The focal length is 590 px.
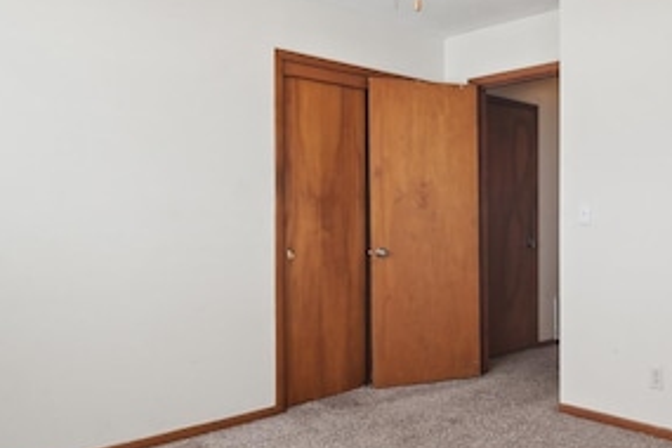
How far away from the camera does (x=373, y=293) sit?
4.00 m

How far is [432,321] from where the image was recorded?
401cm

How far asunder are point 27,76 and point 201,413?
183 centimetres

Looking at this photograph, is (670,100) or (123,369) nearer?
(670,100)

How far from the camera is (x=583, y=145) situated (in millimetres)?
3112

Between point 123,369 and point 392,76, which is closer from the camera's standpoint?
point 123,369

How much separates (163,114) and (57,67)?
48cm

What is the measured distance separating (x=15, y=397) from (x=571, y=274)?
9.00ft

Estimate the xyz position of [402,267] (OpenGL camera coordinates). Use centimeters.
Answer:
(49, -29, -399)

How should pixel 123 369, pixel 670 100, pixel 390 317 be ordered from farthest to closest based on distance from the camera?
1. pixel 390 317
2. pixel 123 369
3. pixel 670 100

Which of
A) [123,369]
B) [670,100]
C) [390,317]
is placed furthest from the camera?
[390,317]

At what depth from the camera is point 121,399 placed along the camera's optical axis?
10.5 feet

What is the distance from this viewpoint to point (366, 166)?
405 centimetres

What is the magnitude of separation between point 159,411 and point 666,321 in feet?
8.60

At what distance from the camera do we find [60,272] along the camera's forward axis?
3.05 m

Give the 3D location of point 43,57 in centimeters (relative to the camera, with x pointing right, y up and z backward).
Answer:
(-124, 74, -301)

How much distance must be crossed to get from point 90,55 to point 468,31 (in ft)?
7.86

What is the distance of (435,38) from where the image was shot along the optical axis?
4.30m

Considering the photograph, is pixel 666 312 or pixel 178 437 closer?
pixel 666 312

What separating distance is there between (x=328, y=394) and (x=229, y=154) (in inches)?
64.3

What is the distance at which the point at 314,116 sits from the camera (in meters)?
3.85

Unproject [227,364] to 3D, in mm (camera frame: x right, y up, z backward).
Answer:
(-540, -775, -3493)

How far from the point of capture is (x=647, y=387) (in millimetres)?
2808
